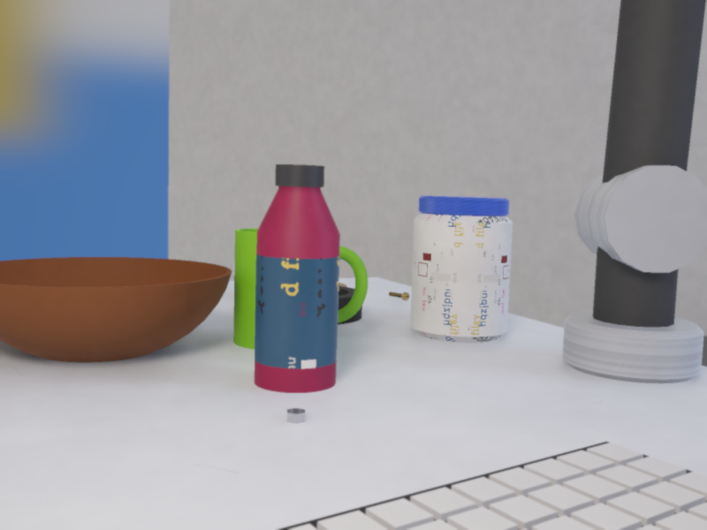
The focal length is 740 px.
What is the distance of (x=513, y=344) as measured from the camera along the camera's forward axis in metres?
0.608

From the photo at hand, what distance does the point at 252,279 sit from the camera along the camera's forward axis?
1.817ft

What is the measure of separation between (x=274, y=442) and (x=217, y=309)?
38.9cm

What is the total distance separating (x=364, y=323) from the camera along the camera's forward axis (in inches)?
26.73

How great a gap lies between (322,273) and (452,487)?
0.197m

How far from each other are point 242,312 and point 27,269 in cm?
18.0

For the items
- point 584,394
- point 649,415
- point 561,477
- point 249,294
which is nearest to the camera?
point 561,477

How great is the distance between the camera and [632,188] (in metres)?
0.485

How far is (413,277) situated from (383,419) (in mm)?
248

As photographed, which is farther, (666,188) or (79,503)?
(666,188)

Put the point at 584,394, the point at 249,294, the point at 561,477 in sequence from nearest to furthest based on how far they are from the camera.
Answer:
the point at 561,477 → the point at 584,394 → the point at 249,294

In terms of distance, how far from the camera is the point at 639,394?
1.525 ft

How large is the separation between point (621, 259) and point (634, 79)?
121 mm

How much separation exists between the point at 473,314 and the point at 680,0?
0.882 ft

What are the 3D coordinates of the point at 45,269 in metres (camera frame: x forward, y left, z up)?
(0.602, 0.250, -0.004)

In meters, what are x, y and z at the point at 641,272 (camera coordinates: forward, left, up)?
(0.502, -0.194, -0.005)

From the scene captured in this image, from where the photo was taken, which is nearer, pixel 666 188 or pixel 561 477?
pixel 561 477

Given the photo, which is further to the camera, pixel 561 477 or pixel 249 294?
pixel 249 294

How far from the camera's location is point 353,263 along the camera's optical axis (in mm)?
577

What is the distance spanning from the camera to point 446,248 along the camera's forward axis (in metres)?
0.598

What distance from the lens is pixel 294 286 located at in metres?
0.437

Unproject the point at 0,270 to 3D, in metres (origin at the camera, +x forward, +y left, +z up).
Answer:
(0.570, 0.271, -0.004)

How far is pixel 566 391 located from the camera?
0.466m
